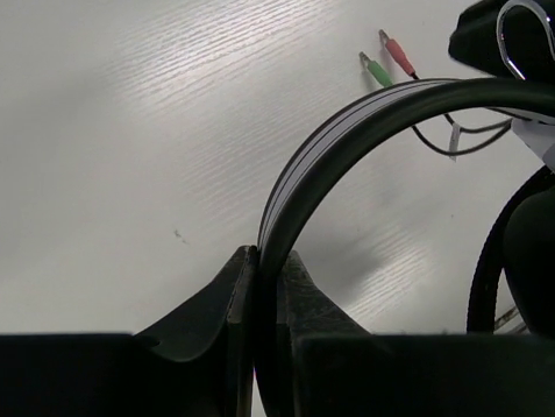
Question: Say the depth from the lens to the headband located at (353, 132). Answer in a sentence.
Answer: The distance between the lens and the headband located at (353, 132) is 11.9 cm.

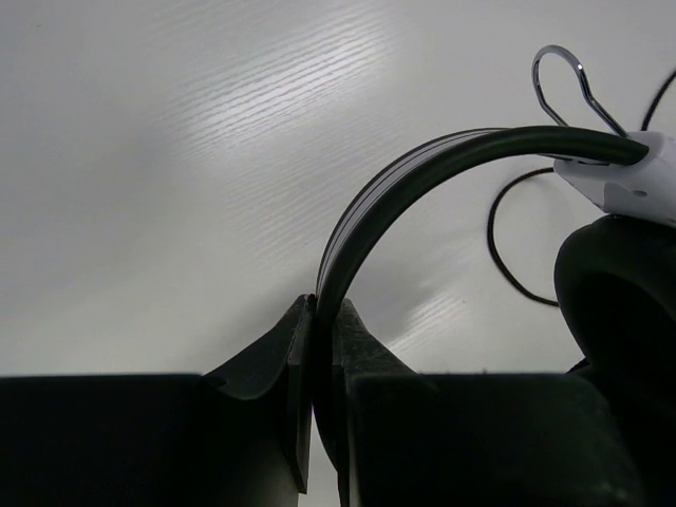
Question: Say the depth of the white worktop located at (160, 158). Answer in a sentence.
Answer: The distance between the lens and the white worktop located at (160, 158) is 27.1 cm.

